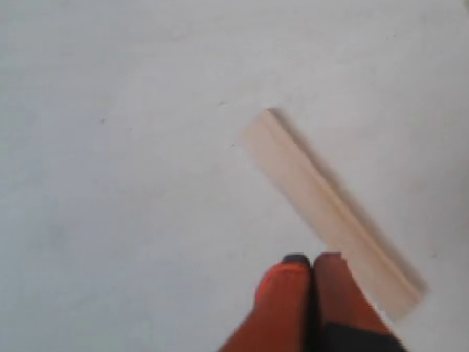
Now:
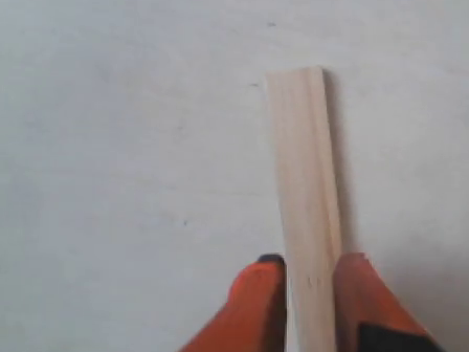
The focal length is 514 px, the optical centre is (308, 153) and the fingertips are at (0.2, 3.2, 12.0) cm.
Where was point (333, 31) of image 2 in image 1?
[261, 83]
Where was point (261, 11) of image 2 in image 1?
[212, 96]
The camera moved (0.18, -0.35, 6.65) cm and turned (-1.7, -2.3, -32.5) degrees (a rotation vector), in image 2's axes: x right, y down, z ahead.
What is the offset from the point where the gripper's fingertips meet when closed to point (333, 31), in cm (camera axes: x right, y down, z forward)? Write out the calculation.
Same point in image 1: (261, 83)
Lens distortion: small
Without the rotation = (261, 83) rotated by (1.7, 2.3, 32.5) degrees = (330, 60)
Disparity in y = 60 - 31 = 29 px
Pixels from centre = 60 - 153 = -93 px
Depth = (focal length * move down - pixels from centre * move ahead) / disparity = (514 * (-0.35) - (-93) * 6.65) / 29 = (-179.9 - (-618.45)) / 29 = 438.55 / 29 = 15.1 cm
Right of the camera = (x - centre x) * depth / focal length = (333 - 308) * 15.1 / 514 = 0.7 cm
Down from the camera = (y - centre y) * depth / focal length = (31 - 153) * 15.1 / 514 = -3.6 cm
From the fingertips = (right, down, depth) - fingertips = (0.7, -3.6, 15.1) - (0.2, 3.2, 12.0) = (0.5, -6.8, 3.1) cm
Would the fingertips close on that exact spot? no
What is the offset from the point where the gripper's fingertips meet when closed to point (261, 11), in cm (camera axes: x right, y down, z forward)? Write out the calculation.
Same point in image 1: (212, 96)
Lens distortion: small
Without the rotation = (212, 96) rotated by (1.7, 2.3, 32.5) degrees = (281, 45)
Disparity in y = 45 - 11 = 34 px
Pixels from centre = 45 - 153 = -108 px
Depth = (focal length * move down - pixels from centre * move ahead) / disparity = (514 * (-0.35) - (-108) * 6.65) / 34 = (-179.9 - (-718.2)) / 34 = 538.3 / 34 = 15.8 cm
Right of the camera = (x - centre x) * depth / focal length = (261 - 308) * 15.8 / 514 = -1.4 cm
Down from the camera = (y - centre y) * depth / focal length = (11 - 153) * 15.8 / 514 = -4.4 cm
From the fingertips = (right, down, depth) - fingertips = (-1.4, -4.4, 15.8) - (0.2, 3.2, 12.0) = (-1.6, -7.6, 3.8) cm
Would the fingertips close on that exact spot? no
